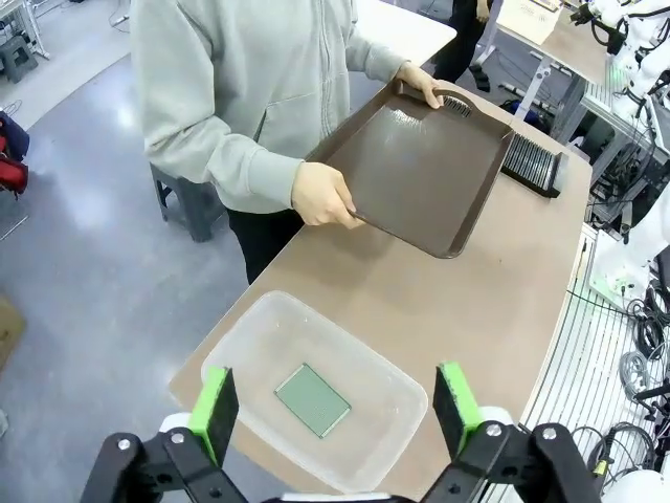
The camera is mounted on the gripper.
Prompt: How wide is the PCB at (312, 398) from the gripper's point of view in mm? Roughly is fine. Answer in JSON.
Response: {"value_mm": 84}

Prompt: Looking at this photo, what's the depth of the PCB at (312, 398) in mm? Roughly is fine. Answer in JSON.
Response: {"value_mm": 642}

